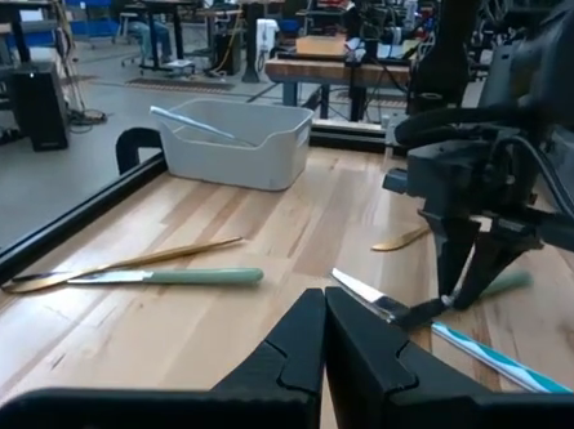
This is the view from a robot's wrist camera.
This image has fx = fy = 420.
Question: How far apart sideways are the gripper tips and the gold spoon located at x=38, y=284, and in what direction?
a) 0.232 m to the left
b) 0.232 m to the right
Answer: a)

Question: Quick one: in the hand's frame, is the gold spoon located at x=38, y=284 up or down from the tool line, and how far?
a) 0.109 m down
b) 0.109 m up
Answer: a)

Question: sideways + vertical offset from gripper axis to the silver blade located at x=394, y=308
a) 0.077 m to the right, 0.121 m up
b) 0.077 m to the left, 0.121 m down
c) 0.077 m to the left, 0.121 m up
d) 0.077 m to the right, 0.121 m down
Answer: d)

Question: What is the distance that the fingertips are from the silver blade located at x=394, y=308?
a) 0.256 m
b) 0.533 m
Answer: a)

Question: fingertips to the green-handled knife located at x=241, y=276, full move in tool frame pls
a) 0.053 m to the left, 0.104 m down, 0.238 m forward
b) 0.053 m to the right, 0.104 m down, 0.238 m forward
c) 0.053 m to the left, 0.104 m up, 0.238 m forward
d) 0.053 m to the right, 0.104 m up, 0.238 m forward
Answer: a)

